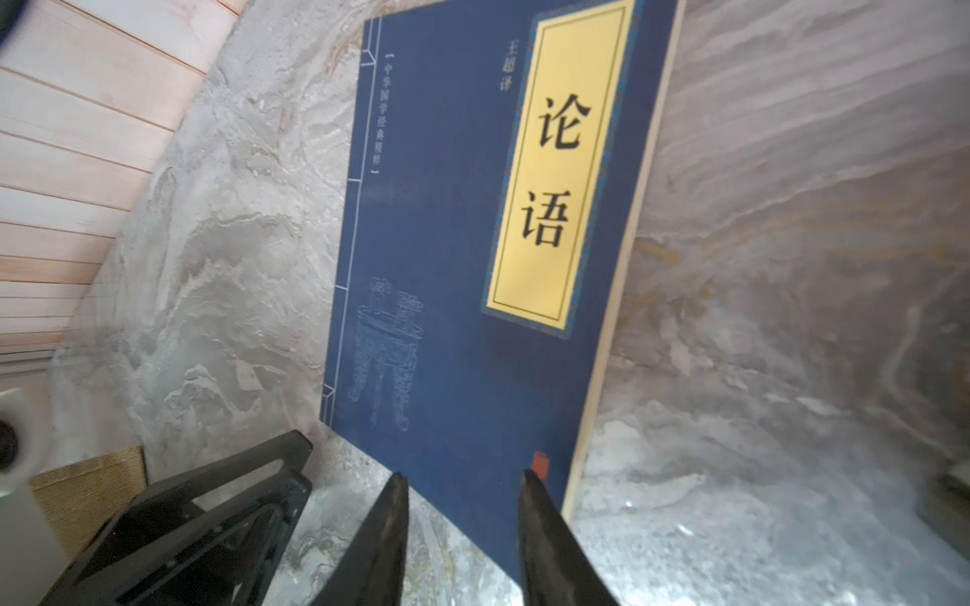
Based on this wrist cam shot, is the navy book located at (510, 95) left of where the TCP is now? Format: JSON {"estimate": false}
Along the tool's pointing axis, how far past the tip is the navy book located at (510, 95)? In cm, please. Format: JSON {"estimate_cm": 7.9}
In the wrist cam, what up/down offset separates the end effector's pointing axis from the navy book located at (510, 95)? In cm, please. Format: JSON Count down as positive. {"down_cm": -9.4}
